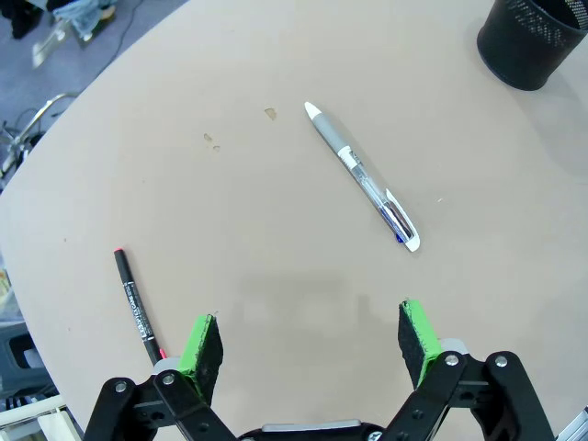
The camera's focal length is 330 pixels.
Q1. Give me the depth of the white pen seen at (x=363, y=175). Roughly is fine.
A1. 0.24 metres

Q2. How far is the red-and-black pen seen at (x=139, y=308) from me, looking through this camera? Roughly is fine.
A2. 0.26 metres

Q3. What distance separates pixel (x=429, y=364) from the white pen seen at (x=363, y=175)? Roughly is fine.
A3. 0.16 metres

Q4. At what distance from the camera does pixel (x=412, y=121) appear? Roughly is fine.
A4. 0.25 metres

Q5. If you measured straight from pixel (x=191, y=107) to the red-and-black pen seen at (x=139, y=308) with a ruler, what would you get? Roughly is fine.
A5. 0.18 metres

